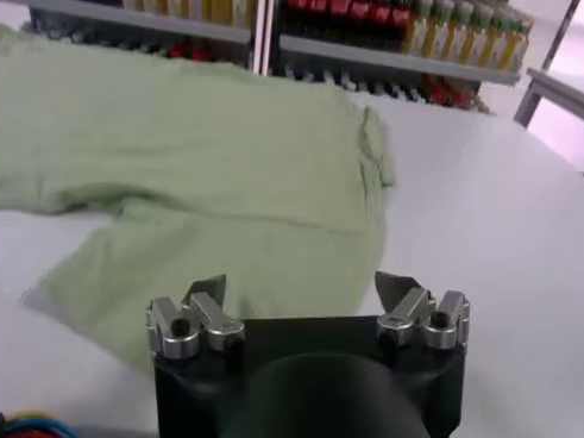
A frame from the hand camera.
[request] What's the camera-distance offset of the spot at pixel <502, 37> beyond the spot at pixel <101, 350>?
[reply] about 43.9 inches
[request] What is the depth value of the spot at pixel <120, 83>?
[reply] about 20.9 inches
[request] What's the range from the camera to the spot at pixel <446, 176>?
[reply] about 17.7 inches
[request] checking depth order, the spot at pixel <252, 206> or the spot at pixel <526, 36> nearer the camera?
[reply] the spot at pixel <252, 206>
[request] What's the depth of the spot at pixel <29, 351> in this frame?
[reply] about 8.3 inches
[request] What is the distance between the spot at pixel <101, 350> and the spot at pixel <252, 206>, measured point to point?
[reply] about 6.6 inches
